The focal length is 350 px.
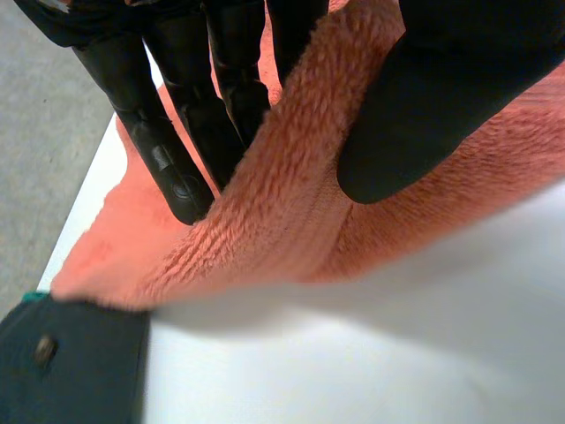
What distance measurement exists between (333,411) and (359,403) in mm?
12

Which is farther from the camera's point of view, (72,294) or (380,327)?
(72,294)

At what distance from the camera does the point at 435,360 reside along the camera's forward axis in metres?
0.12

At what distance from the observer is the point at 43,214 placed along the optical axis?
50.2cm

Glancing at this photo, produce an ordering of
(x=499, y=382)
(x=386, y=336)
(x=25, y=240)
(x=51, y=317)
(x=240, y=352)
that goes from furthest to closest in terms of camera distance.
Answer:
1. (x=25, y=240)
2. (x=51, y=317)
3. (x=240, y=352)
4. (x=386, y=336)
5. (x=499, y=382)

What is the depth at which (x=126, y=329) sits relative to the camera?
221mm

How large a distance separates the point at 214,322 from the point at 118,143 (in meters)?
0.36

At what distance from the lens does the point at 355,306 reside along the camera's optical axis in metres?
0.14

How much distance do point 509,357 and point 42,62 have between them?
624mm

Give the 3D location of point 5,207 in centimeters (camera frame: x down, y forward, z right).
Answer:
(-1.1, 47.2, -38.2)

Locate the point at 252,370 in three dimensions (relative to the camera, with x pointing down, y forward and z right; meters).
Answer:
(0.075, 0.165, -0.015)

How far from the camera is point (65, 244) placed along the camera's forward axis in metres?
0.48

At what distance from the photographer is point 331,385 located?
0.449 ft

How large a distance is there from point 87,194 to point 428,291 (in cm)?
48.5

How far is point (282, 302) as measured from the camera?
0.554ft

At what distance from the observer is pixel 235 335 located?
0.595 ft

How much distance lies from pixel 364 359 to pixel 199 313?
0.365 feet

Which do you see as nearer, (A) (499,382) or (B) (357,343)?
(A) (499,382)

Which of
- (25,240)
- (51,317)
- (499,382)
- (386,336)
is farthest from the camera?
(25,240)

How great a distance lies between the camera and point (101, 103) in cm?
54.7

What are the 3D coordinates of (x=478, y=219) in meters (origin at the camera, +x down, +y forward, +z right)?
(0.002, 0.125, 0.071)

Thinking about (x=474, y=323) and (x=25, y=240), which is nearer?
(x=474, y=323)

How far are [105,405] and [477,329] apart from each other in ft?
0.65
